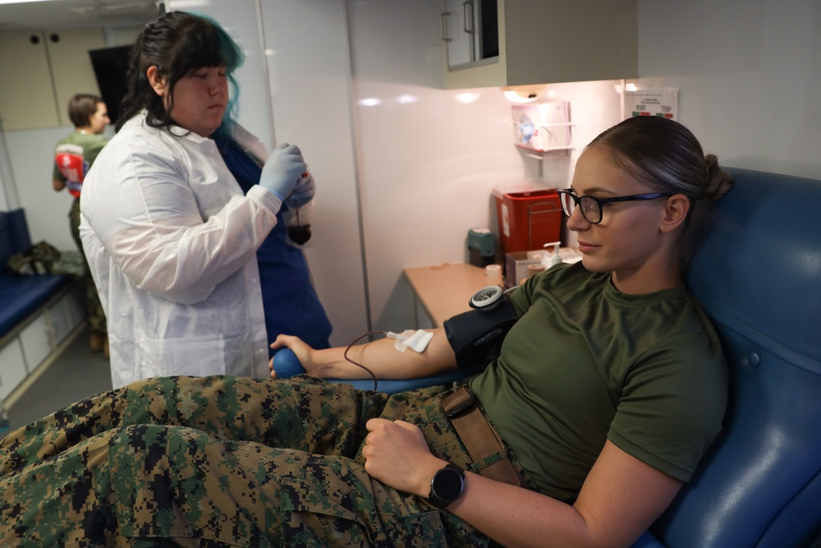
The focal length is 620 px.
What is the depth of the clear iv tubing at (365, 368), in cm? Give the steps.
Edges: (383, 330), (373, 390)
Physical span ≈ 16.3 cm
Apparent span = √((383 - 373)² + (390 - 330)²) = 61 px
Distance from the camera = focal length · physical span / apparent span = 620 · 16.3 / 61 = 165.7 cm
